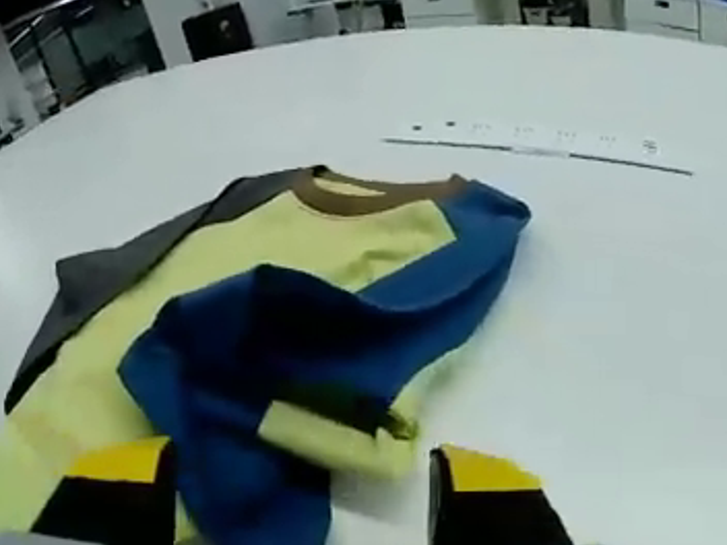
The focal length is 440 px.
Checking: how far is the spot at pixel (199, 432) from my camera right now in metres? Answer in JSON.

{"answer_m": 0.154}

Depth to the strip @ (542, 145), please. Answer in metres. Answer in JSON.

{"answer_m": 0.350}

